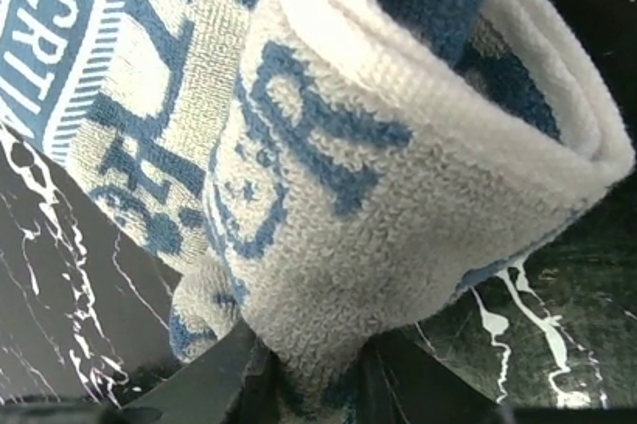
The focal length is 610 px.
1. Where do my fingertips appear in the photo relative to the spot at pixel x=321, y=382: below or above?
Above.
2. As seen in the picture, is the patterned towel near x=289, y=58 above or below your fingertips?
Above.
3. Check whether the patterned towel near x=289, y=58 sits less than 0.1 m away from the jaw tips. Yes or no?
Yes.
